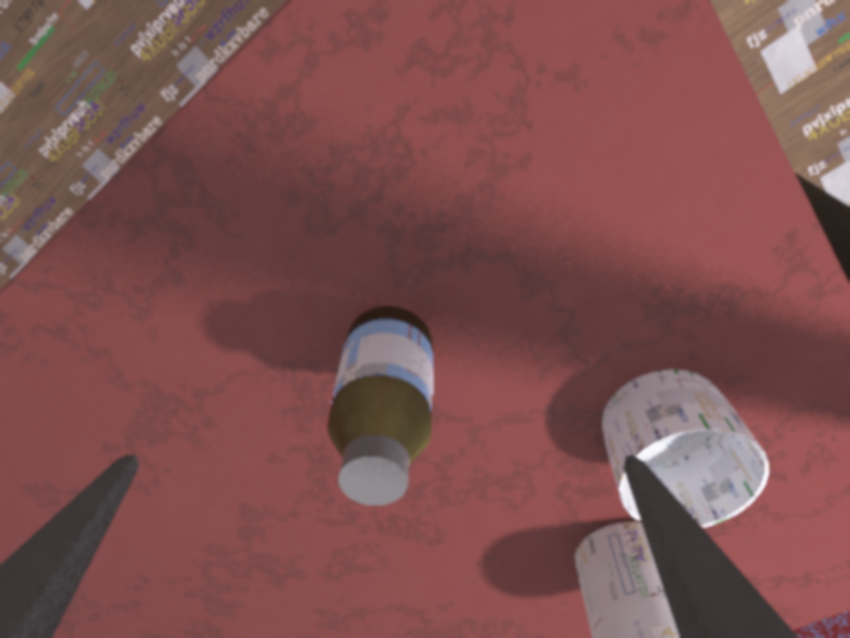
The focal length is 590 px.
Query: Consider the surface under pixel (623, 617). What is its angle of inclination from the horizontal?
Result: 90°
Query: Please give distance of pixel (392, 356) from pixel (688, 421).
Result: 16.1 cm
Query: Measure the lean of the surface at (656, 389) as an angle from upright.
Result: 5°
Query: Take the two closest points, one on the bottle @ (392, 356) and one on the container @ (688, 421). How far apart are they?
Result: 11.4 cm
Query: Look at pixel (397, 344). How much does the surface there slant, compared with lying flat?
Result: 90°
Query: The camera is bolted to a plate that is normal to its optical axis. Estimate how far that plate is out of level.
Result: 32°
